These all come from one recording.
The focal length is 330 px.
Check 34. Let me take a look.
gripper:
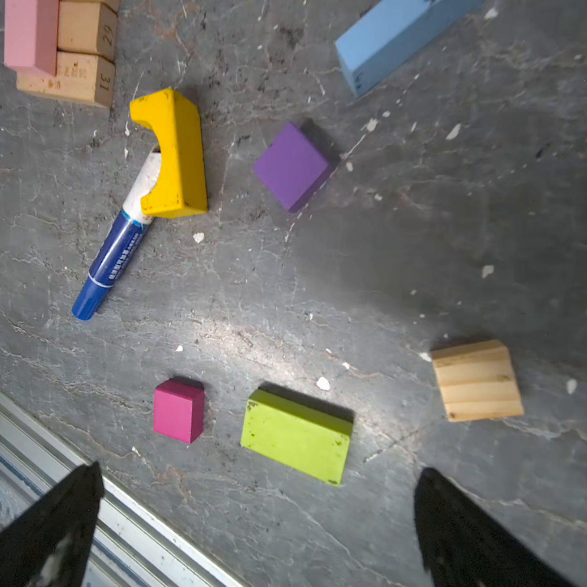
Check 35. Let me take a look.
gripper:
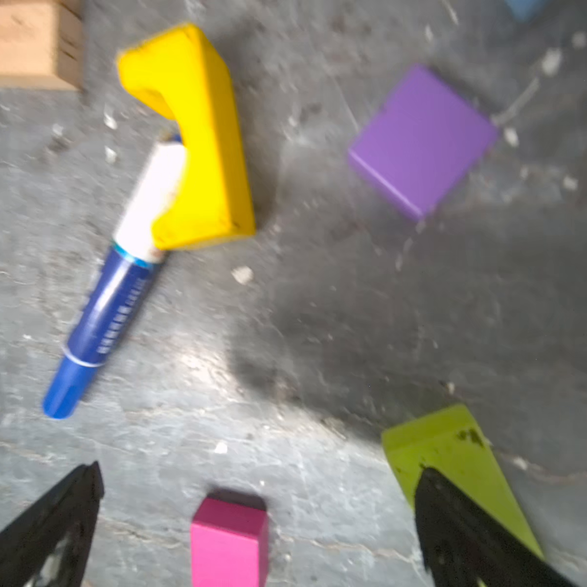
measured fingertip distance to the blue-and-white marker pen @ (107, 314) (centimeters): 8
